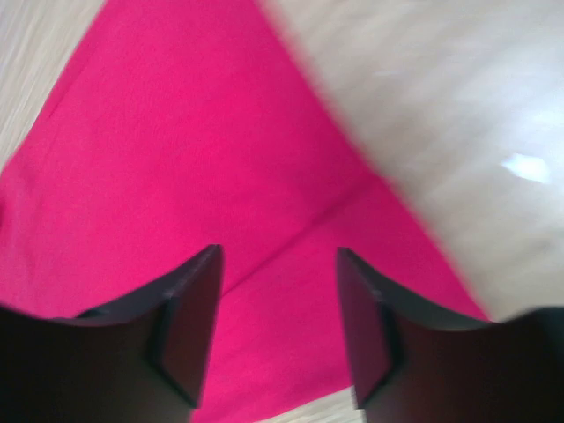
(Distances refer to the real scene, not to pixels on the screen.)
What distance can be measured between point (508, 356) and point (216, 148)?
22.7cm

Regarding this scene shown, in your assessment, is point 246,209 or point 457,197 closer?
point 457,197

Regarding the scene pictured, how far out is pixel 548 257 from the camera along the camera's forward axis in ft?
0.597

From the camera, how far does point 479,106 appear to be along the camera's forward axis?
17.7cm

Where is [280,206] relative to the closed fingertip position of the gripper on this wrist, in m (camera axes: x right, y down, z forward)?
(0.001, -0.021, 0.087)

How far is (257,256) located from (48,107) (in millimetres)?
236

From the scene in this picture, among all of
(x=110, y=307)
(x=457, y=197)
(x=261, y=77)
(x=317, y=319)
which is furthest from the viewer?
(x=317, y=319)

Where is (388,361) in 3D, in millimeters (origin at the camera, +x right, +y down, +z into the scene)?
(22, 31, 72)

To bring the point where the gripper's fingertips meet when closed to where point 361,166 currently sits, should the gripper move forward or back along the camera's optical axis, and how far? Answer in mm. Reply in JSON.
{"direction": "forward", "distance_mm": 60}

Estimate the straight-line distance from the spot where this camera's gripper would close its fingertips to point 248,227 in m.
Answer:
0.104

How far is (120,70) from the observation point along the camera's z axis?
0.864 ft

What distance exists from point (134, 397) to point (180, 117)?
217 millimetres

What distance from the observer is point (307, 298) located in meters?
0.245

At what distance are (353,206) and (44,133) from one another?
0.293m

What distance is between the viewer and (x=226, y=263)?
267mm

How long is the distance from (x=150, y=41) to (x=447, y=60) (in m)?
0.198

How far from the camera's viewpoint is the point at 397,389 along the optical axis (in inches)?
2.69

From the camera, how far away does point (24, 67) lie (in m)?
0.306

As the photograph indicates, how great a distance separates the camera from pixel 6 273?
0.403 meters

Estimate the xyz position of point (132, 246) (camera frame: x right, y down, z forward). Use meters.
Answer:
(-0.133, 0.031, 0.304)

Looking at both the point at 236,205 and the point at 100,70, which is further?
the point at 100,70

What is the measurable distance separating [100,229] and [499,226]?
1.035 feet

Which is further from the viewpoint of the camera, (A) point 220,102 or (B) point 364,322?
(A) point 220,102

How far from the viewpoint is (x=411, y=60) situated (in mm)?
184

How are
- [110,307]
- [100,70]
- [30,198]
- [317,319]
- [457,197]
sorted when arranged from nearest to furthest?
[110,307] → [457,197] → [317,319] → [100,70] → [30,198]

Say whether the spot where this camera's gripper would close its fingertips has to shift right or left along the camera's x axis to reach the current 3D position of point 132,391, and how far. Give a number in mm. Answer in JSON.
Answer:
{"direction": "left", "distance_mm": 26}

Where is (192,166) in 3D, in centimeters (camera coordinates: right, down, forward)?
(-6.7, -3.3, 25.7)
